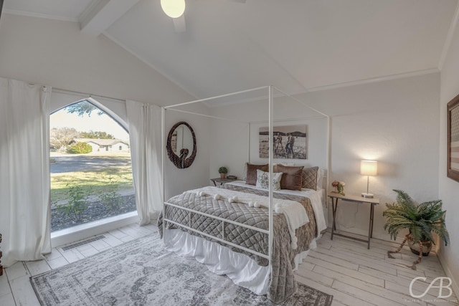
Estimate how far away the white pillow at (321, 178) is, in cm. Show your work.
Endpoints: (320, 167), (318, 189)
True size ~ 36.6 cm
Size in the image = sqrt((320 - 318)**2 + (189 - 167)**2) = 22 px
Focal length ~ 210 px
Distance from the camera = focal length * true size / size in the image = 210 * 36.6 / 22 = 349.4 cm
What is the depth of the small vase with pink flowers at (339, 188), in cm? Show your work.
Endpoints: (338, 181), (338, 193)
True size ~ 19.6 cm
Size in the image = 193 - 181 = 12 px
Distance from the camera = focal length * true size / size in the image = 210 * 19.6 / 12 = 343.0 cm
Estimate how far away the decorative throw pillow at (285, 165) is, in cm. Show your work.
Endpoints: (273, 166), (294, 166)
True size ~ 37.1 cm
Size in the image = 294 - 273 = 21 px
Distance from the camera = focal length * true size / size in the image = 210 * 37.1 / 21 = 371.0 cm
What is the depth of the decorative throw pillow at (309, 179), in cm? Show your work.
Endpoints: (311, 166), (309, 189)
True size ~ 35.7 cm
Size in the image = sqrt((311 - 309)**2 + (189 - 166)**2) = 23 px
Distance from the camera = focal length * true size / size in the image = 210 * 35.7 / 23 = 326.0 cm
